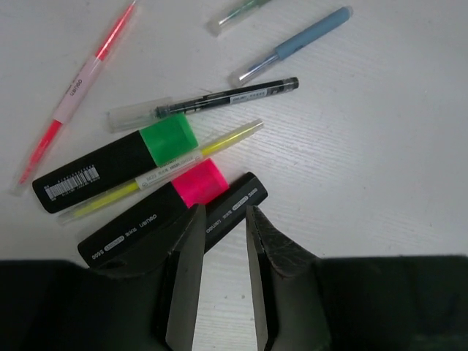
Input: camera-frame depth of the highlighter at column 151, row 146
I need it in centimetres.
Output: 19
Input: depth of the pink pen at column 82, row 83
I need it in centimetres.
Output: 18
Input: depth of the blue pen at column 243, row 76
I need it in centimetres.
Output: 21
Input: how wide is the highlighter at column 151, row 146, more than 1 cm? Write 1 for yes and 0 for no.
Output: 1
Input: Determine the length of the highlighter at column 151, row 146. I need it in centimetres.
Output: 10
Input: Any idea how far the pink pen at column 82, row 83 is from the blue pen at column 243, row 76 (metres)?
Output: 0.11
